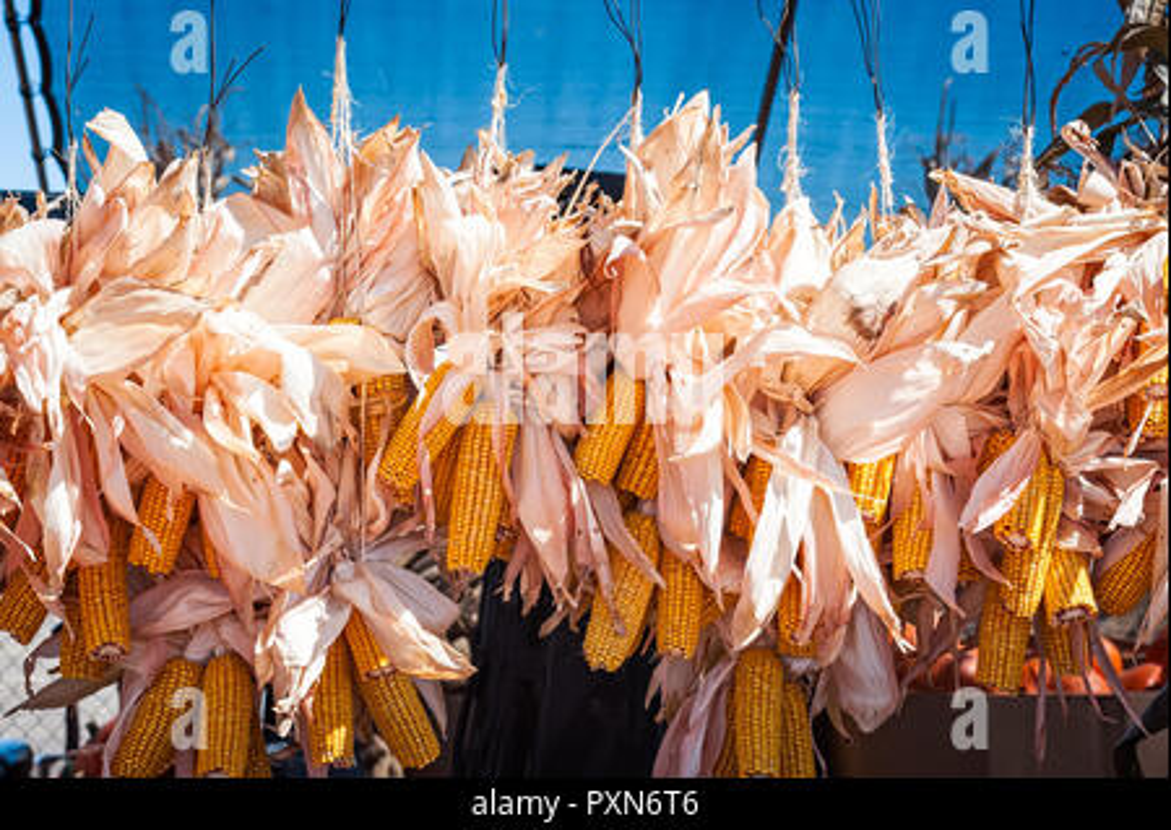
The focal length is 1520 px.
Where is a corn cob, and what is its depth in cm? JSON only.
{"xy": [477, 493], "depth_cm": 136.0}
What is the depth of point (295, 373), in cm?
133.8
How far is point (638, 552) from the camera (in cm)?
138.3
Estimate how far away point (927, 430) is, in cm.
140.4
